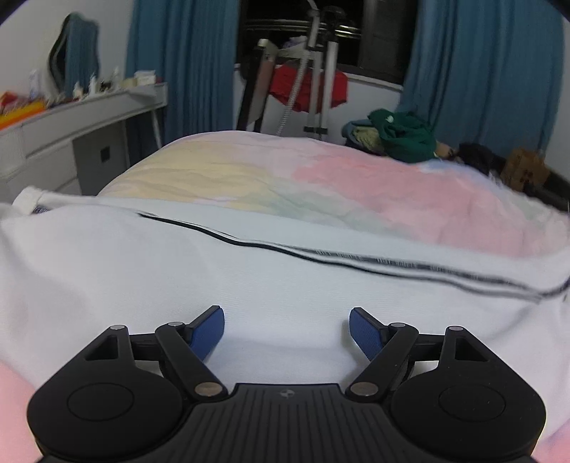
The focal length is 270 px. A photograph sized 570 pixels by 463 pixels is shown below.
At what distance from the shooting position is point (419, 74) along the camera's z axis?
3.940 feet

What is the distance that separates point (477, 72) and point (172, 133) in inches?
84.88

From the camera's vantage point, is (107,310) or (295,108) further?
(295,108)

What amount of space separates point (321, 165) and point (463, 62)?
1642mm

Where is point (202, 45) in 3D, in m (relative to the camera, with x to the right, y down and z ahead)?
(-0.538, -1.307, 1.274)

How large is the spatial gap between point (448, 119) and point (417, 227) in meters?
1.549

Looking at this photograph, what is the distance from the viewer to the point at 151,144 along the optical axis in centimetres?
166.1

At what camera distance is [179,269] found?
0.582 feet

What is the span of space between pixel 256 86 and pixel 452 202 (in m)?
0.775

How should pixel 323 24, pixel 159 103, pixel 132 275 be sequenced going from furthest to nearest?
pixel 159 103, pixel 323 24, pixel 132 275

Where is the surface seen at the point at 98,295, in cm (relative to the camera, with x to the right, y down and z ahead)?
(-12.5, 3.1, 14.5)

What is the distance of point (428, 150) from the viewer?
1205 millimetres

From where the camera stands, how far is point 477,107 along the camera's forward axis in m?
1.262

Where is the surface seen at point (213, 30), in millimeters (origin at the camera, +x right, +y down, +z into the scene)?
(-457, -1384, 1214)

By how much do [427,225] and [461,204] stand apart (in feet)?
0.475

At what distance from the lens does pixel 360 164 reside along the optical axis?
485 mm

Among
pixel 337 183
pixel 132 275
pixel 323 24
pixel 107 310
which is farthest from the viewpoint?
pixel 323 24

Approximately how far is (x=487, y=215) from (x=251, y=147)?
47.5 centimetres

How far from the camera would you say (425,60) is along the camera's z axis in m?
1.126

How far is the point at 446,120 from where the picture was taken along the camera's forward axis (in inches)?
53.75

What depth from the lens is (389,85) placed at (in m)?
1.377

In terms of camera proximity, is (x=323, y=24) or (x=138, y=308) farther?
(x=323, y=24)

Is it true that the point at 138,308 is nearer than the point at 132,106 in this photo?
Yes
